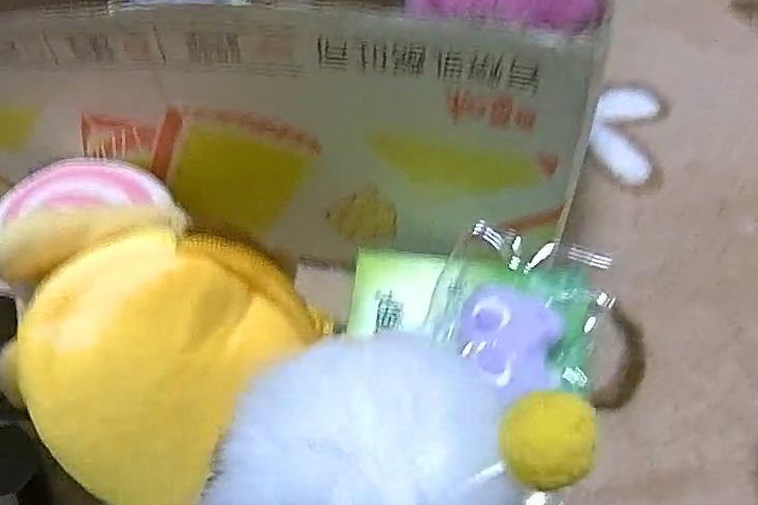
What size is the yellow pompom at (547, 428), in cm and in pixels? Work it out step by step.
Actual size ≈ 1.4 cm
Edges: (547, 391), (547, 492)
Apparent size = 492 − 391 = 101 px
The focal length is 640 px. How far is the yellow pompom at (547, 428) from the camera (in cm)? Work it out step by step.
Depth = focal length × actual size / apparent size = 640 × 1.4 / 101 = 8.9 cm
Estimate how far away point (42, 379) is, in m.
0.141
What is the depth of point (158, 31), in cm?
15.5
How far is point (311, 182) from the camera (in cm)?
19.6
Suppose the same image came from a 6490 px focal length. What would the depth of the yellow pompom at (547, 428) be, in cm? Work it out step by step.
Depth = focal length × actual size / apparent size = 6490 × 1.4 / 101 = 90.0 cm
